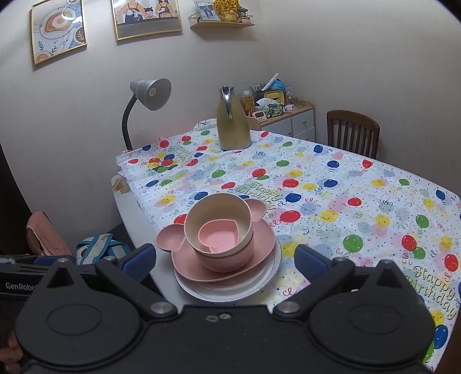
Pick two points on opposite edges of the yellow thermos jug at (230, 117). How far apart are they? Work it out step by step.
True size ≈ 12.8 cm
Endpoints: (216, 119), (246, 115)
Apparent size = √((246 - 216)² + (119 - 115)²) = 30 px
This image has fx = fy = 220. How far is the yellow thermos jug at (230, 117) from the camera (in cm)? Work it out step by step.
Distance = focal length × true size / apparent size = 220 × 12.8 / 30 = 93.9 cm
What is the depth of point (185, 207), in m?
0.604
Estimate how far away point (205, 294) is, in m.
0.334
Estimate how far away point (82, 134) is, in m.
0.871
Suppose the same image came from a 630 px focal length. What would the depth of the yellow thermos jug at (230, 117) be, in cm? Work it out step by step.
Distance = focal length × true size / apparent size = 630 × 12.8 / 30 = 268.8 cm
